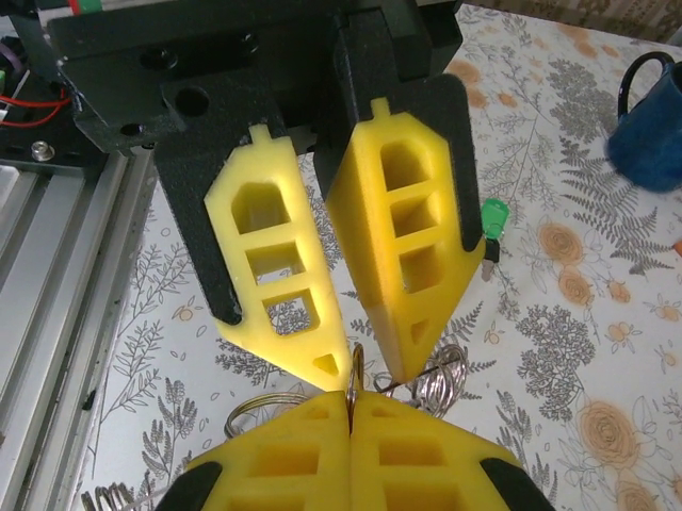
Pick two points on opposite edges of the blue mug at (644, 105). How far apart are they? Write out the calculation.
Real span ≈ 12.6 cm
Opposite edges: (644, 54), (644, 187)
Span in the image = 187 - 54 = 133 px
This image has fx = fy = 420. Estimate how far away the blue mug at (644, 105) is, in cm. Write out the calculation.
Distance = focal length × real span / span in the image = 420 × 12.6 / 133 = 39.8 cm
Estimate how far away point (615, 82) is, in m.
0.492
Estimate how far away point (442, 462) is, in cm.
6.7
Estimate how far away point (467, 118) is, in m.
0.093
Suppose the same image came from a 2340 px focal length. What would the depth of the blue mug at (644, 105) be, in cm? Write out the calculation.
Distance = focal length × real span / span in the image = 2340 × 12.6 / 133 = 221.7 cm
